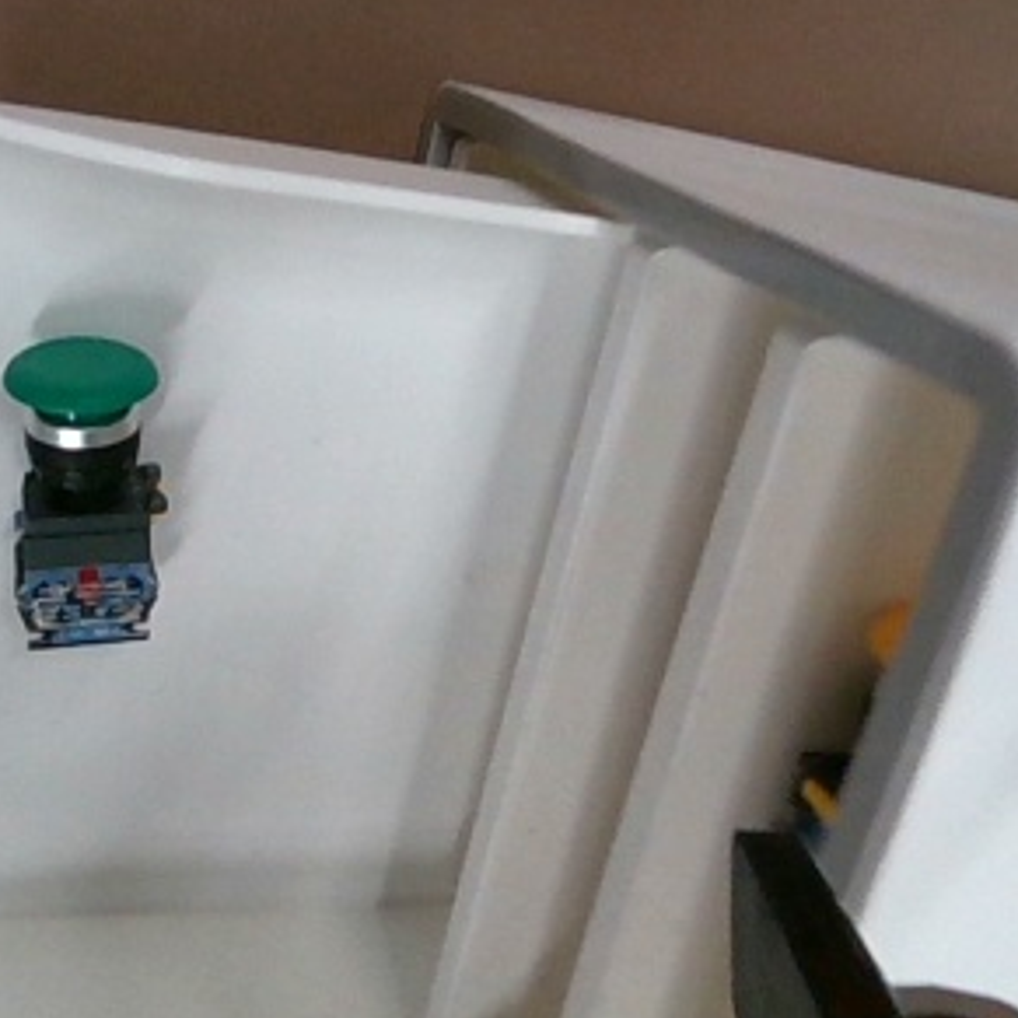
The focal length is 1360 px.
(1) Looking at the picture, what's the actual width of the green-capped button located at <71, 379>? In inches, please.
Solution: 1.5 in
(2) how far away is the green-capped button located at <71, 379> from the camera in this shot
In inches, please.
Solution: 13.7 in
